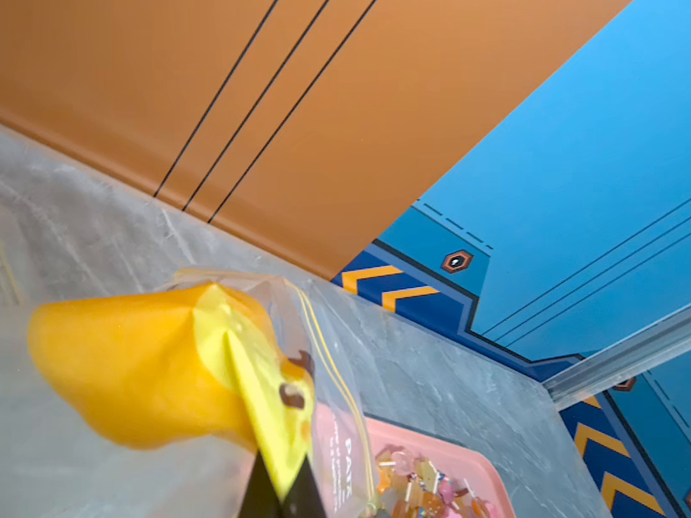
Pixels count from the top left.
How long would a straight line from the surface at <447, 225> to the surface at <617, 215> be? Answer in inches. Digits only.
9.3
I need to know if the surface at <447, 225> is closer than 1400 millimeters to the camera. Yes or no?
yes
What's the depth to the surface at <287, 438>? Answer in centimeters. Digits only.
8.2
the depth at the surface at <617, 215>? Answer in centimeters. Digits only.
63.9
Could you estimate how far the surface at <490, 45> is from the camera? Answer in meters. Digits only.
0.424
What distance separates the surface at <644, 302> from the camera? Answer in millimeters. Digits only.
808
